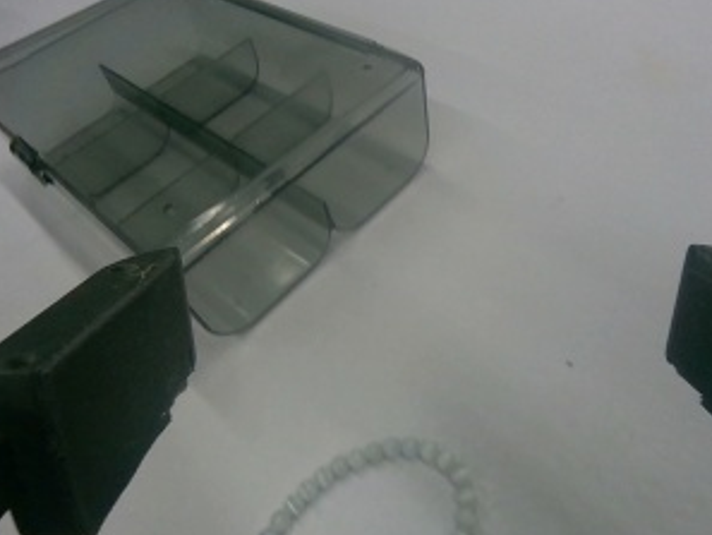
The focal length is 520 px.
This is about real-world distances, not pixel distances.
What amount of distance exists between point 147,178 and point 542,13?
230 millimetres

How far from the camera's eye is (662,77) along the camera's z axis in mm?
241

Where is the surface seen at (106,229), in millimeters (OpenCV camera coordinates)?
(-112, -17, 242)

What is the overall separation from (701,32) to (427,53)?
5.52 inches

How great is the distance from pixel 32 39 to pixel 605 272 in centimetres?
28.3

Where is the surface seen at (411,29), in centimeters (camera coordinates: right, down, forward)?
(3.3, -13.9, 30.4)

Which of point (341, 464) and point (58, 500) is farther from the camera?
point (341, 464)

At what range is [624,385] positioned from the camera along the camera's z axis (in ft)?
0.526

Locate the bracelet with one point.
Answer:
(384, 497)

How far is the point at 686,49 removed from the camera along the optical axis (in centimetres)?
24.8

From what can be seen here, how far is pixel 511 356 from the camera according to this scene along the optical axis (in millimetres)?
173

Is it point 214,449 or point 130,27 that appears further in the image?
point 130,27

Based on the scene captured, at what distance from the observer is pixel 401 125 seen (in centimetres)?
21.1

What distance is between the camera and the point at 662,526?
135 mm

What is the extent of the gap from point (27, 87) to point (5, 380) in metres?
0.262

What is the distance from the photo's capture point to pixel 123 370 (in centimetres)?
7.4

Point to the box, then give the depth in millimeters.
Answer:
(209, 152), 259 millimeters

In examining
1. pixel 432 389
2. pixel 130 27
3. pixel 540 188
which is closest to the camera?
pixel 432 389

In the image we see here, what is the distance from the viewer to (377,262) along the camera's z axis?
0.209 meters
